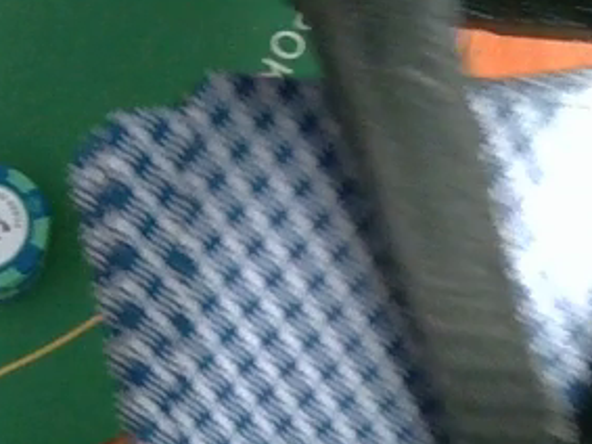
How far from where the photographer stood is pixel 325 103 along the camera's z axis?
8.3cm

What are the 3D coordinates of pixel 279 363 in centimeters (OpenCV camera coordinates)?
(-0.2, 1.5, 8.6)

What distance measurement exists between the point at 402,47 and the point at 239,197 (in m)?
0.027

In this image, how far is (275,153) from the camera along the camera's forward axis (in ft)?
0.275

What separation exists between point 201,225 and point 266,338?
0.013m

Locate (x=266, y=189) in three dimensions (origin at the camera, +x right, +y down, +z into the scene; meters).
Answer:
(-0.003, -0.003, 0.084)

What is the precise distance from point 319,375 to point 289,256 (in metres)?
0.013

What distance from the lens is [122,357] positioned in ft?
0.286

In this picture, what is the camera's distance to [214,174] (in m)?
0.084

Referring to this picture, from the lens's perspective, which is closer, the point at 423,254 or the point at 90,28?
the point at 423,254

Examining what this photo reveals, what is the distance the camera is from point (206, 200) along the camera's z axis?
0.084 metres

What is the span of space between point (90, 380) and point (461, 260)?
21.7 cm

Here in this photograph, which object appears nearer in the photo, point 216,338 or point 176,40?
point 216,338

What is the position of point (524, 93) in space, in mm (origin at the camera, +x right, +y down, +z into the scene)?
(23, -13, 82)

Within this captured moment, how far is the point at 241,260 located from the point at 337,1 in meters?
0.031

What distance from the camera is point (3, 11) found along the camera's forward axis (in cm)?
29.4

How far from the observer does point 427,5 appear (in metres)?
0.063

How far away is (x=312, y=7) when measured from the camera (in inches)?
2.61

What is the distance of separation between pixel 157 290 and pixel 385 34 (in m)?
0.037

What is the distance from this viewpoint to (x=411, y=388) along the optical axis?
0.086 m

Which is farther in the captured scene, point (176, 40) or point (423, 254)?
point (176, 40)
